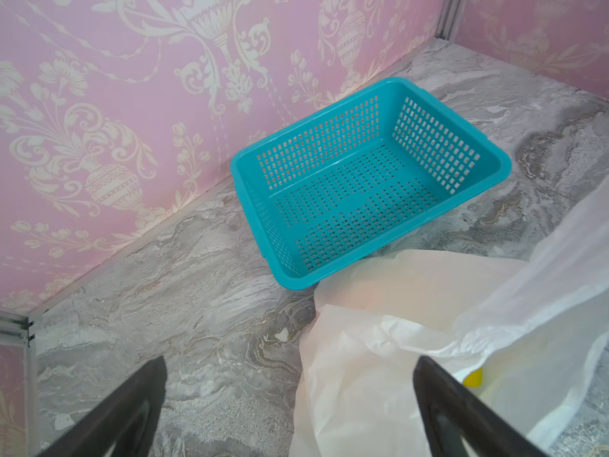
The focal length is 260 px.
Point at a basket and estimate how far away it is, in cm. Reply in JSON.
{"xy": [380, 162], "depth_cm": 52.5}
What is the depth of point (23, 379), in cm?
48.9
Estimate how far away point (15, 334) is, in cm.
50.7
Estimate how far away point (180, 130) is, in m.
0.482
